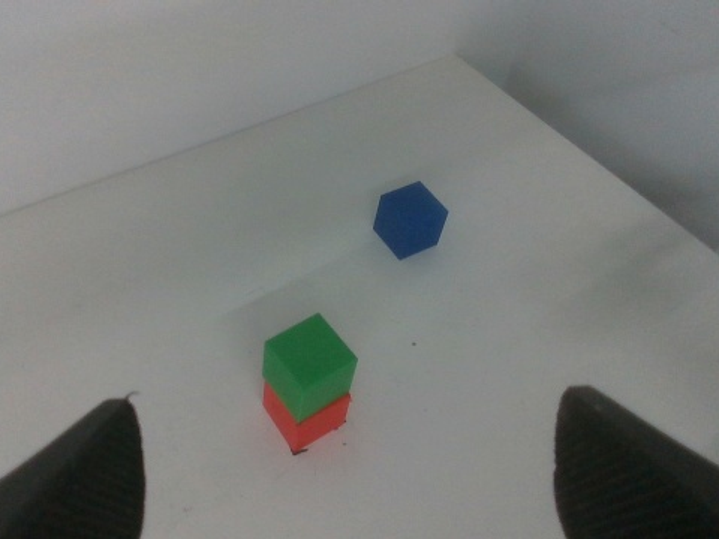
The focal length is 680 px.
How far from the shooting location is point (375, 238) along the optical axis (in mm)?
724

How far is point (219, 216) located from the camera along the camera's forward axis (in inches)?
28.68

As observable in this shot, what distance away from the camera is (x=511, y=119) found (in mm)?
880

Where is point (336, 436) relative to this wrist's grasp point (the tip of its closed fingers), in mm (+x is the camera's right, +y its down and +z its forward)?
(-18, 110, 455)

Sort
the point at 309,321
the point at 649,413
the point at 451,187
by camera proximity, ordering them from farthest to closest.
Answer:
the point at 451,187, the point at 649,413, the point at 309,321

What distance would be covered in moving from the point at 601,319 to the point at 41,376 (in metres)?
0.53

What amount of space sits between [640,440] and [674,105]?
0.90 m

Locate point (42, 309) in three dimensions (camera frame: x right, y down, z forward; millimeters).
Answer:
(-296, 37, 623)

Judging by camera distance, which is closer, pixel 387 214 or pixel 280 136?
pixel 387 214

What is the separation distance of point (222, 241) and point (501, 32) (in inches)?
22.33

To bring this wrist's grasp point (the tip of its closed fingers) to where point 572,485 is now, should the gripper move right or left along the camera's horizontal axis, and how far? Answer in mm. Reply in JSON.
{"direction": "right", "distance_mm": 37}

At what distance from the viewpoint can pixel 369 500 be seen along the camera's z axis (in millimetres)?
543

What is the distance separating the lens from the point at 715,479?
87 millimetres

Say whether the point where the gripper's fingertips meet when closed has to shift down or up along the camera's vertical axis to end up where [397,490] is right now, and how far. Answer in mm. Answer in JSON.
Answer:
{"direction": "down", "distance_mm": 147}

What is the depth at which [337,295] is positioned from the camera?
26.38 inches

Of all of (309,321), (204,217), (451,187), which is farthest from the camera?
(451,187)

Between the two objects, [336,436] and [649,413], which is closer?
[336,436]

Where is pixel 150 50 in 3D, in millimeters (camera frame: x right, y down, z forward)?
(-206, -217, 662)

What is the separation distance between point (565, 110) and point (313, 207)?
0.47m

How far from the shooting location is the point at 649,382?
654 millimetres

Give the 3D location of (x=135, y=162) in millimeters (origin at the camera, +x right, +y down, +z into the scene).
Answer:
(-250, -120, 749)

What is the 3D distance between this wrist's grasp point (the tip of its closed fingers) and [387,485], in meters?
0.46

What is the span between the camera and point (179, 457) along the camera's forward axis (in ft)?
1.79

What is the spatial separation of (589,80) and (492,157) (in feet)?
0.81

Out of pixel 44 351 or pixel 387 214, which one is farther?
pixel 387 214

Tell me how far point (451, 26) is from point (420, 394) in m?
0.56

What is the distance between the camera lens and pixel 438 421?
597mm
